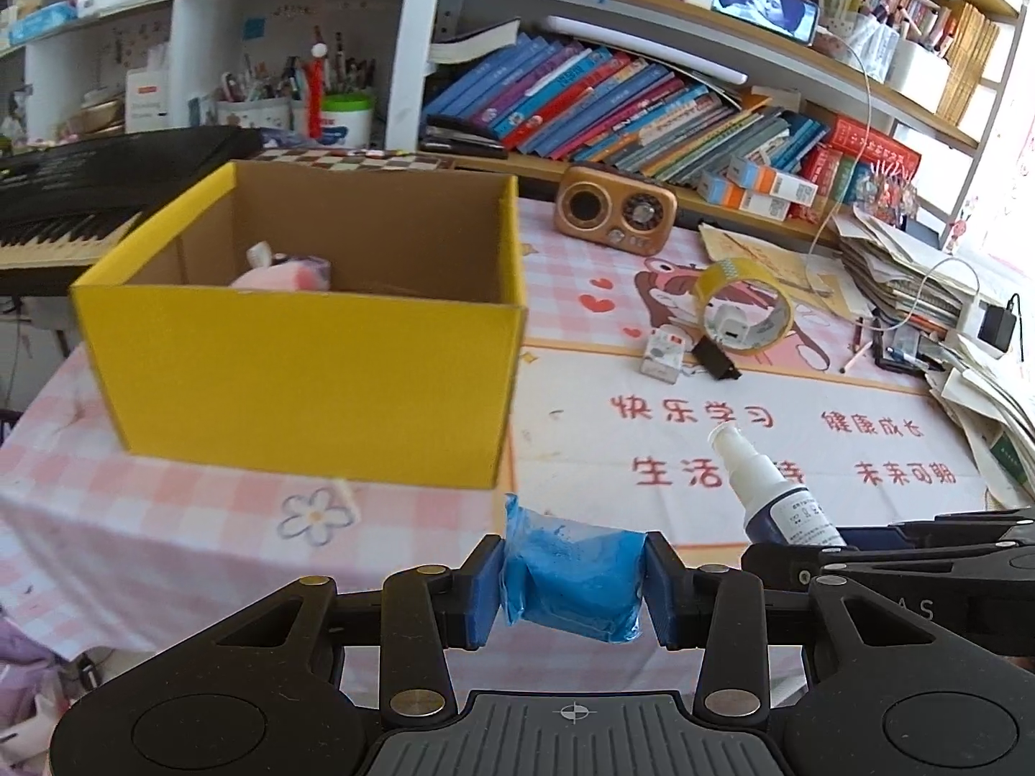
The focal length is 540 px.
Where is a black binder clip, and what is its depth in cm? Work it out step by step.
Pixel: (716, 357)
Edges: (696, 343), (735, 379)
Apparent span = √((735 - 696)² + (379 - 343)²) = 53 px
Real span ≈ 4.6 cm
Depth = focal length · real span / apparent span = 540 · 4.6 / 53 = 46.9 cm
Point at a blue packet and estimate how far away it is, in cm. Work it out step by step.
Pixel: (572, 585)
Edges: (562, 631), (582, 522)
Apparent span = √((582 - 562)² + (631 - 522)²) = 111 px
Real span ≈ 2.7 cm
Depth = focal length · real span / apparent span = 540 · 2.7 / 111 = 13.1 cm
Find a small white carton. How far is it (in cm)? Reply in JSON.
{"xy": [662, 354], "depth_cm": 42.0}
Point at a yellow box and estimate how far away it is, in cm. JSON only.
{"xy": [310, 357], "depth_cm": 22.0}
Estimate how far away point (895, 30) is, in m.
0.545
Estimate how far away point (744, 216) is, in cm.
75.3
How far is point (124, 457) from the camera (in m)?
0.238
